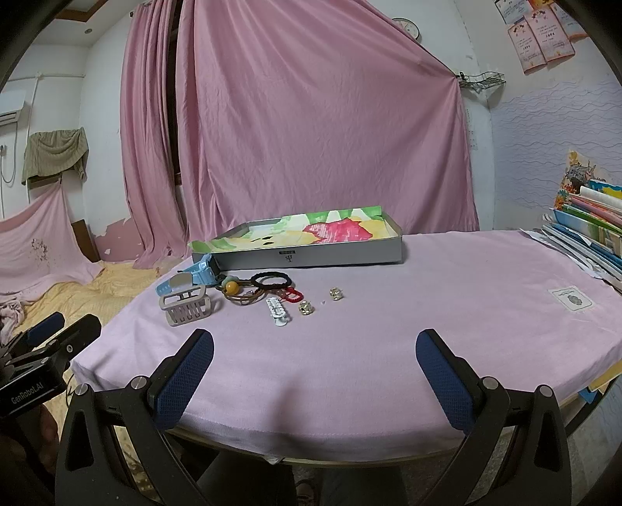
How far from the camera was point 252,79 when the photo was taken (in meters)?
0.961

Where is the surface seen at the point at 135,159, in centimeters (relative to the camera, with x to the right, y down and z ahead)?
(-132.1, -76.9, 129.7)

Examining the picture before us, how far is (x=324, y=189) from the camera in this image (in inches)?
43.68

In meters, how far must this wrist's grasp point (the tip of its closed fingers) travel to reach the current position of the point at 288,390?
0.060

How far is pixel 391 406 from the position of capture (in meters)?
0.126

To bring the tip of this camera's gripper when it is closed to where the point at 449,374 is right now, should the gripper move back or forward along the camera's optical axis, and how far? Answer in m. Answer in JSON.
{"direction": "back", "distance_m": 0.059}

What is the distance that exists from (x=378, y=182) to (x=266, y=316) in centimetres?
101.1

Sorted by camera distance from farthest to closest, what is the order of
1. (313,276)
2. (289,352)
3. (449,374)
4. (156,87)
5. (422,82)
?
(156,87), (422,82), (313,276), (289,352), (449,374)

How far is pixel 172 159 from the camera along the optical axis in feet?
4.200

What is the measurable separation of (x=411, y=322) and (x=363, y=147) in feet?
3.413

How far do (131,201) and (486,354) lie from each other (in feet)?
6.779

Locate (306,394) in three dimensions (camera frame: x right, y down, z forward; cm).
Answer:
(-0.4, 8.9, 14.6)

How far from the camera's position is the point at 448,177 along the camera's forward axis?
1014 millimetres

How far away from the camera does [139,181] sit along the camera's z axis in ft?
4.487

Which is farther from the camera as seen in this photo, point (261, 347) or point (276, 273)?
point (276, 273)

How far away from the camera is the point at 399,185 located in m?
1.066

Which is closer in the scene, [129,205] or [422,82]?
[422,82]

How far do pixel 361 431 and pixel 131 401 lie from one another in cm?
12.0

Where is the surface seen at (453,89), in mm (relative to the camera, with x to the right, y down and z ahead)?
(738, -903, 839)

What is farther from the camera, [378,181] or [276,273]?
[378,181]

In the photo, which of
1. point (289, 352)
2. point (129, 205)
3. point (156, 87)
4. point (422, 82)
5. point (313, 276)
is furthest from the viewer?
point (129, 205)

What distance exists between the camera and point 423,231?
3.636ft

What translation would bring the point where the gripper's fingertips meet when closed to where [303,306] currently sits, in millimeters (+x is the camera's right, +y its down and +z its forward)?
(-11, 8, 112)

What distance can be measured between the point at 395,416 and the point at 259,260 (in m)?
0.282

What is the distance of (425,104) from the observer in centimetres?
91.1

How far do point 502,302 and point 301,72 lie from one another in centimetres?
128.4

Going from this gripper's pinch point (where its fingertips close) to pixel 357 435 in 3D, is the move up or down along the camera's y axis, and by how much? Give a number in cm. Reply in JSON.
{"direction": "down", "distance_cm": 6.4}
